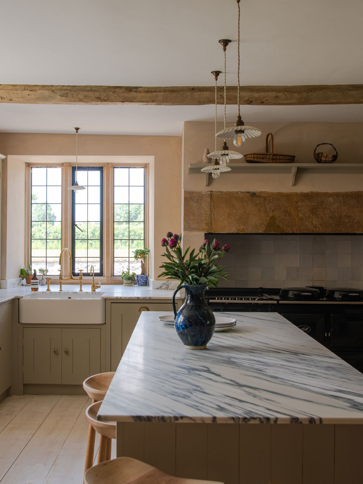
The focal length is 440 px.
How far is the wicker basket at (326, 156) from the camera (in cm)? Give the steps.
Edge pixels: (313, 154), (338, 154)
Physical span: about 22.9 cm
Span in pixels = 338 - 313 = 25 px
Depth = focal length * physical span / span in pixels = 440 * 22.9 / 25 = 403.0 cm
